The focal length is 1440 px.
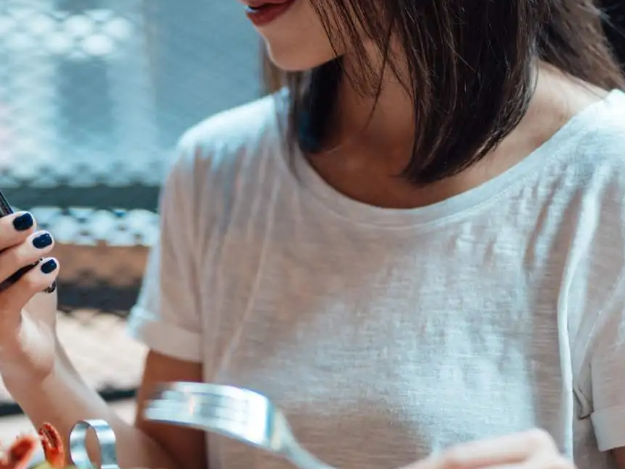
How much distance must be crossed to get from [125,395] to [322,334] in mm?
556

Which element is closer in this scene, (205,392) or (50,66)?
(205,392)

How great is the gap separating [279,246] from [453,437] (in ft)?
0.90

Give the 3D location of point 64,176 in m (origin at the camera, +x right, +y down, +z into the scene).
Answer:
(-0.31, -0.07, 1.80)

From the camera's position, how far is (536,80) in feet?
4.58

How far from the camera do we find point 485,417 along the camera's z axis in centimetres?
129

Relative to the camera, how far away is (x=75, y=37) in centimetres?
181

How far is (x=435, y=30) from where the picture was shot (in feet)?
4.35

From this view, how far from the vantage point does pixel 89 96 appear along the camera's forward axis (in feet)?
6.02

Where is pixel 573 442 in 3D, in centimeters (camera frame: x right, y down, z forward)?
(23, 18, 129)

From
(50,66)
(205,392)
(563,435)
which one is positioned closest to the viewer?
(205,392)

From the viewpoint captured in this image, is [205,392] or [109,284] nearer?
[205,392]

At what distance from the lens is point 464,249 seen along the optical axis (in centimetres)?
133

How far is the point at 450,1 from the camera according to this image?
1316 millimetres

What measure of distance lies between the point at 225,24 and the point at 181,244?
0.56 meters

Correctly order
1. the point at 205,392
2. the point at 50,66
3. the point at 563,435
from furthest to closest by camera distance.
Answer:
1. the point at 50,66
2. the point at 563,435
3. the point at 205,392

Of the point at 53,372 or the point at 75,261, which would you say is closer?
the point at 53,372

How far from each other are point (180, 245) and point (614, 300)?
50cm

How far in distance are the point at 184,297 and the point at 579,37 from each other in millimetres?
482

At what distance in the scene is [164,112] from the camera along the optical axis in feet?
6.33

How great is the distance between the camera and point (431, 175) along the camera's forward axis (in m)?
1.35

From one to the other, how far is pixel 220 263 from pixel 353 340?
0.20m

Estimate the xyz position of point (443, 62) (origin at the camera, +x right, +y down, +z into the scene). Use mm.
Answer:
(119, -158, 1331)
